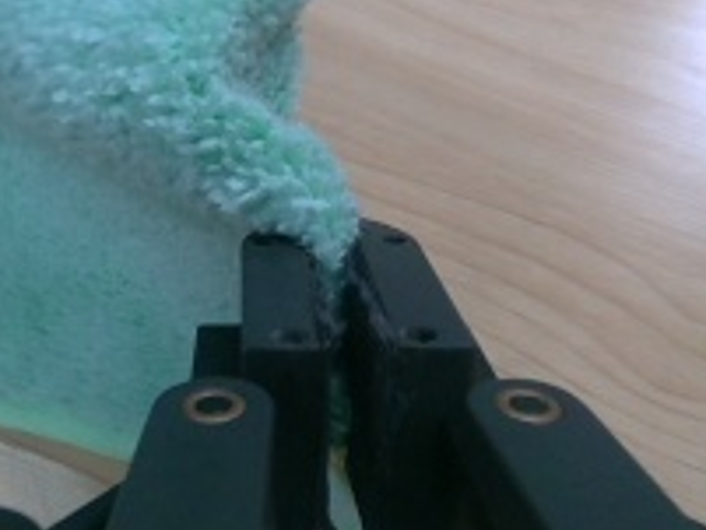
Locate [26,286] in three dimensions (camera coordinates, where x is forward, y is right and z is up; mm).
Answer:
(160, -72, -5)

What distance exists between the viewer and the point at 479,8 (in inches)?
11.37

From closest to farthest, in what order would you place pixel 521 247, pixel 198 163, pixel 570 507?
pixel 570 507 < pixel 198 163 < pixel 521 247

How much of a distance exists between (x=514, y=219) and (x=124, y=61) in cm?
13.8

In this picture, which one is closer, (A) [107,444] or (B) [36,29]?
(B) [36,29]

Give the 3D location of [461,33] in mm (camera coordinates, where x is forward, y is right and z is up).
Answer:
(278, 38, 83)

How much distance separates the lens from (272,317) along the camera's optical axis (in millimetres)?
81

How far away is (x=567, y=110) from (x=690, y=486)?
0.412 feet

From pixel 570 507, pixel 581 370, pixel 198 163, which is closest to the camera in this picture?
pixel 570 507

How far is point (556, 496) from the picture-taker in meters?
0.061

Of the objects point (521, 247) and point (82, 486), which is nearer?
point (82, 486)

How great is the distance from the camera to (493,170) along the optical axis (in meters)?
0.233

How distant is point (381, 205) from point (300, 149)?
117 mm

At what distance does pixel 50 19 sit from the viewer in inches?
4.45

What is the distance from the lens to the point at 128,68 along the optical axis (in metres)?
0.107

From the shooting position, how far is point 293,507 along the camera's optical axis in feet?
0.263

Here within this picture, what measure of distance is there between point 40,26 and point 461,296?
0.409ft

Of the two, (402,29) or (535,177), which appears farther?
(402,29)

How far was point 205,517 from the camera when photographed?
5.6 cm

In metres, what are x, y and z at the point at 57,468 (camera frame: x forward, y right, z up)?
(0.161, -0.064, -0.044)

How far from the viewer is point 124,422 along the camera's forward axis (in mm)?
160
